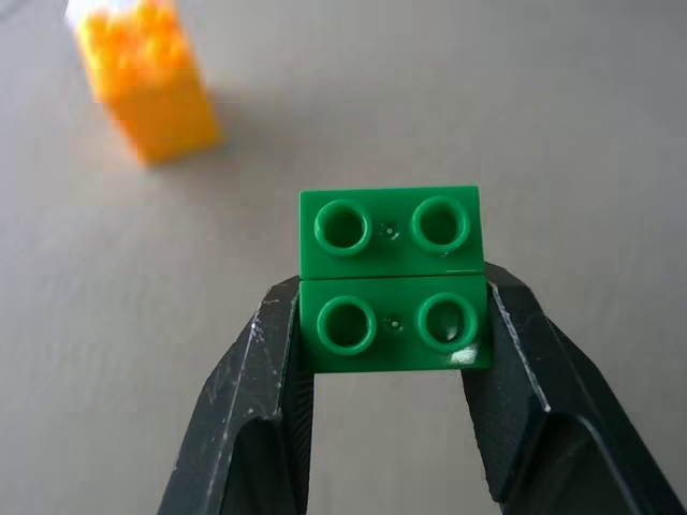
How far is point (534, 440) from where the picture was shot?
0.060 m

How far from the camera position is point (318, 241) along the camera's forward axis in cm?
7.8

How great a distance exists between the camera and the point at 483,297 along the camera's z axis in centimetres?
7.6

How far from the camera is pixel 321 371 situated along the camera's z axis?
2.98 inches

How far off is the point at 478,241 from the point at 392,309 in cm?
2.1

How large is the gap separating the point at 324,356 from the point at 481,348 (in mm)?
28

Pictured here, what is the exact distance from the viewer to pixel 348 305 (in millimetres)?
76

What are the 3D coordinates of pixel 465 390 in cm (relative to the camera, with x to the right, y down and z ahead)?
(2.7, 2.9, 9.3)

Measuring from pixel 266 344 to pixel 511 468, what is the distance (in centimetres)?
4.3

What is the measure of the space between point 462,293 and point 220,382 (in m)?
0.044

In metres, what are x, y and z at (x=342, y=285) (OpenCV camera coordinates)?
(0.000, 0.005, 0.078)

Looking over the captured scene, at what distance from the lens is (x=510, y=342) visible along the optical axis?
67mm

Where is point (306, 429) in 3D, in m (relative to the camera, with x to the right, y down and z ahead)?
(-0.007, 0.031, 0.077)

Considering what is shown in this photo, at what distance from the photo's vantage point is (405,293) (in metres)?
0.077

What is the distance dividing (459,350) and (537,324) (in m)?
0.013

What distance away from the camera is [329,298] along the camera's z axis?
3.06 inches

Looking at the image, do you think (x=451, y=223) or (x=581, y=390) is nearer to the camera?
(x=581, y=390)

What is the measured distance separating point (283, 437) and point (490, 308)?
4.2 centimetres

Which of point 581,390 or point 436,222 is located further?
point 436,222

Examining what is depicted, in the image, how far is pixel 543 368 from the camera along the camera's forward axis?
2.44 inches
